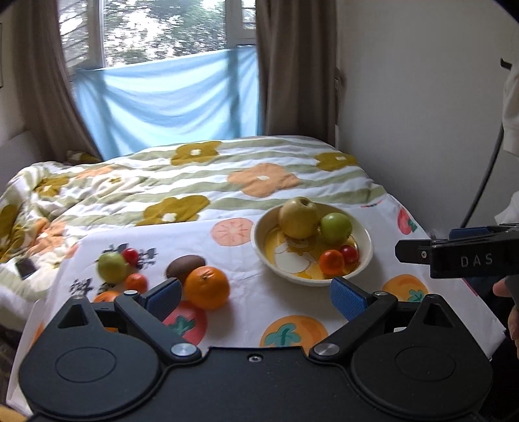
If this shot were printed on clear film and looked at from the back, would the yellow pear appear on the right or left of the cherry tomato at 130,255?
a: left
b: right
a: left

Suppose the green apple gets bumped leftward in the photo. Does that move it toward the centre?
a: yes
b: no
b: no

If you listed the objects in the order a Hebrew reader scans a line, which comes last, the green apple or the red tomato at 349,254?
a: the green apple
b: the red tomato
a: the green apple

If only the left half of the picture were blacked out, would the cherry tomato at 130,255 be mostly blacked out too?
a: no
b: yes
b: yes

